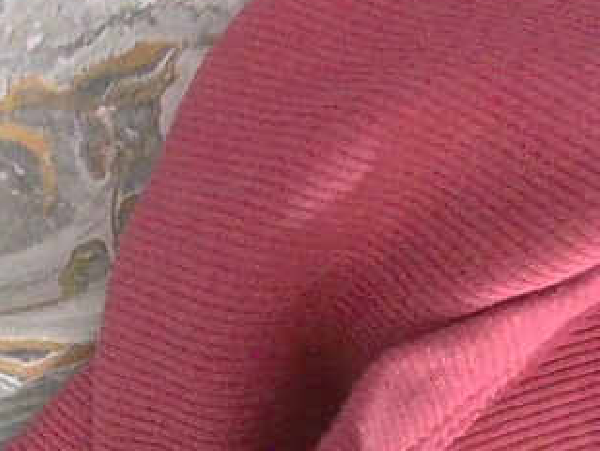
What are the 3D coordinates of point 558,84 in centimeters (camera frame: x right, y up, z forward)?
(3.4, 1.9, 10.2)

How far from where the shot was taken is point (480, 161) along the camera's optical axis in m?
0.102

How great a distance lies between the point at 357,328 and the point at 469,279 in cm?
1.7

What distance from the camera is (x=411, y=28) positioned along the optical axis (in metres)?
0.110

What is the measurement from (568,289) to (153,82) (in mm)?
69

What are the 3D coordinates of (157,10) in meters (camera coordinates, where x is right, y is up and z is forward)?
(-0.022, 0.033, 0.118)

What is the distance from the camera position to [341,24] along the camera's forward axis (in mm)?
112

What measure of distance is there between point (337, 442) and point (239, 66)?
0.056 metres

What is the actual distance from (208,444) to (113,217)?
40 mm

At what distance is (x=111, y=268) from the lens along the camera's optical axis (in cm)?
12.5

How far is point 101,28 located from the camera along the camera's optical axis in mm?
117

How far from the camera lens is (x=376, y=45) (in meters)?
0.110

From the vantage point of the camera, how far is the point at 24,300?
12.3 centimetres

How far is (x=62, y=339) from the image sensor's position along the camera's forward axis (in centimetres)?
12.5

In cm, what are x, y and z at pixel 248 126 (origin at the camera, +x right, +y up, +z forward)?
(-0.7, 1.4, 11.0)

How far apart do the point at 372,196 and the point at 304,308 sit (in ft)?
0.061

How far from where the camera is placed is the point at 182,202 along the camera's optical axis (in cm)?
11.2
